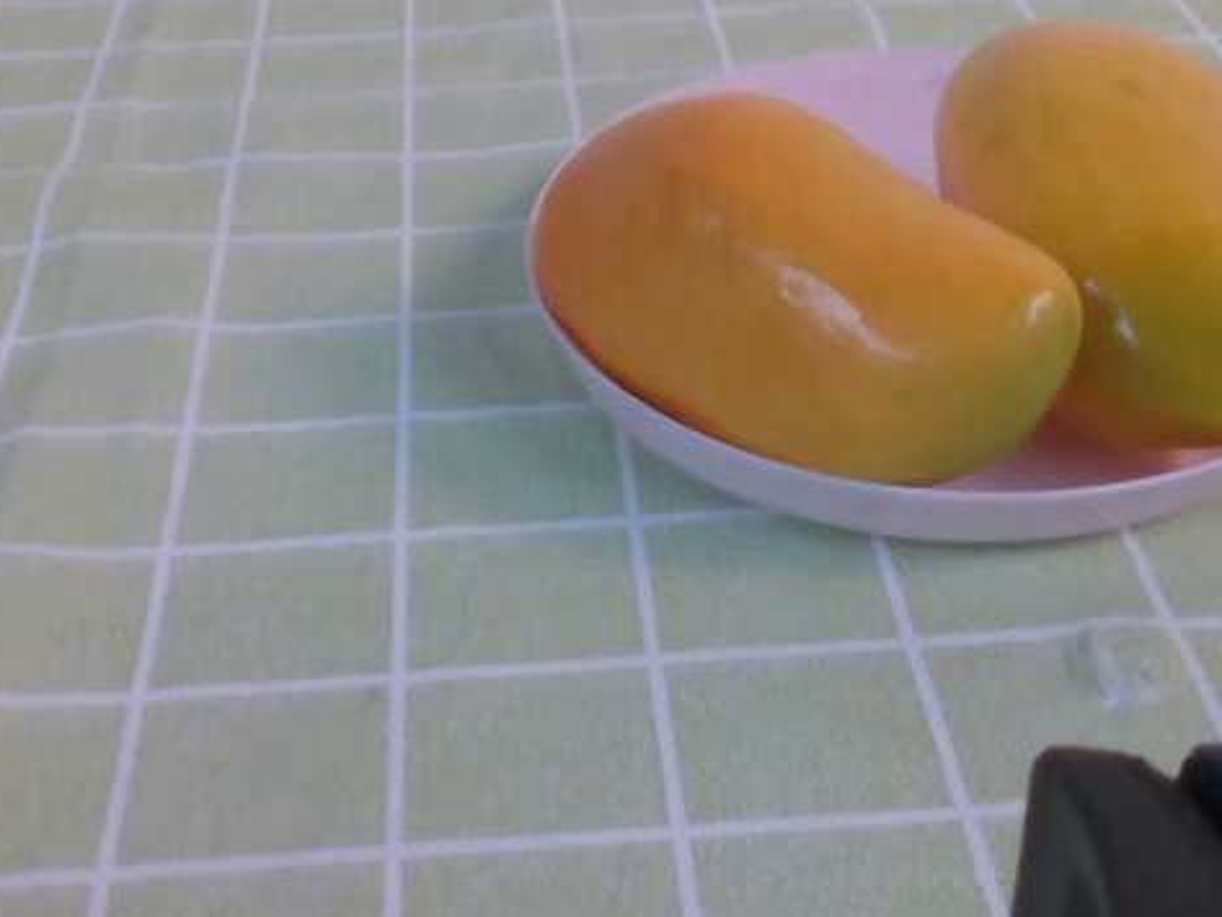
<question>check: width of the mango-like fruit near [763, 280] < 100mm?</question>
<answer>Yes.</answer>
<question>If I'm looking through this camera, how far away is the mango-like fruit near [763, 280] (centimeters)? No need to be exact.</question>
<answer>That's 29cm.</answer>
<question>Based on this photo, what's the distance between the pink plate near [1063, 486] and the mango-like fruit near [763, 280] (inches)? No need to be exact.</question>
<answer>Around 3in.</answer>
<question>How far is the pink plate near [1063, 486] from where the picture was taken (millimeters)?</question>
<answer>Around 314mm.</answer>
